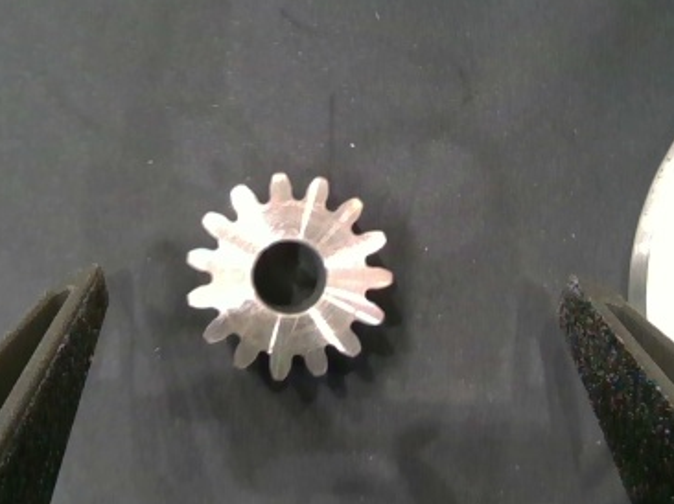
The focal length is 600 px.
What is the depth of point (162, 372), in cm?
14.7
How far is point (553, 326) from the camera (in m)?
0.149
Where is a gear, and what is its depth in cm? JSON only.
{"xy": [293, 278], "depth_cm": 14.5}
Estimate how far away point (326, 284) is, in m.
0.124
